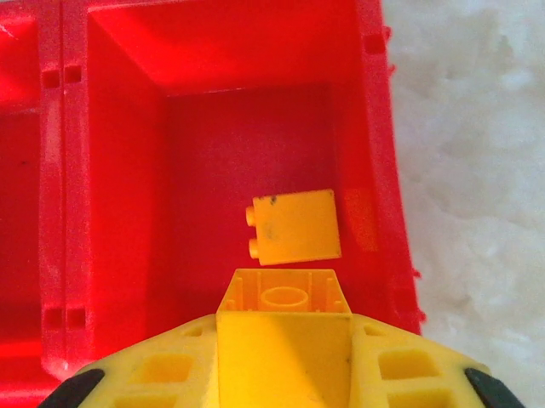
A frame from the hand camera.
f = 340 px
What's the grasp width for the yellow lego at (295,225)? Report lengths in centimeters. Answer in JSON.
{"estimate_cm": 3.7}
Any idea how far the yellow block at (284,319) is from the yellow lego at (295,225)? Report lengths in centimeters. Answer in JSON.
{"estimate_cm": 8.6}
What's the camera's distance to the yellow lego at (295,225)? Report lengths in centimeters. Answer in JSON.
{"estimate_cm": 15.7}
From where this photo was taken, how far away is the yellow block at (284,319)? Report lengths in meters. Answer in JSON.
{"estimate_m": 0.073}
